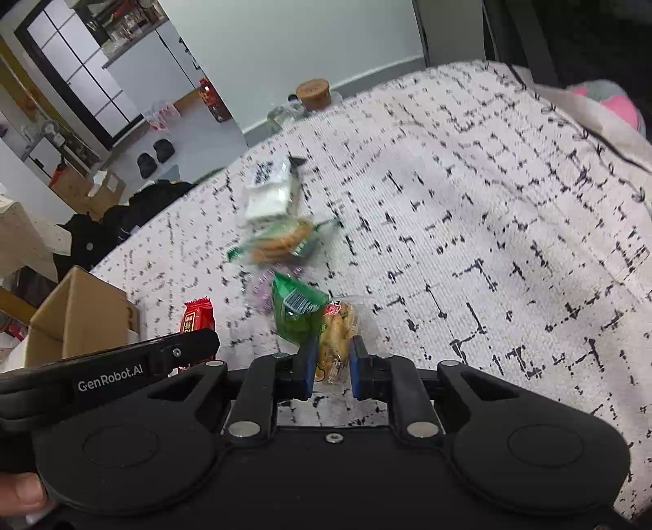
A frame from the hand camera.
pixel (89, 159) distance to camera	2.153 m
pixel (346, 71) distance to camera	1.142 m
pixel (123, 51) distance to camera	1.387 m
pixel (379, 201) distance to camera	0.251 m
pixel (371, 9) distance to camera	0.910 m
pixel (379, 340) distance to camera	0.198 m
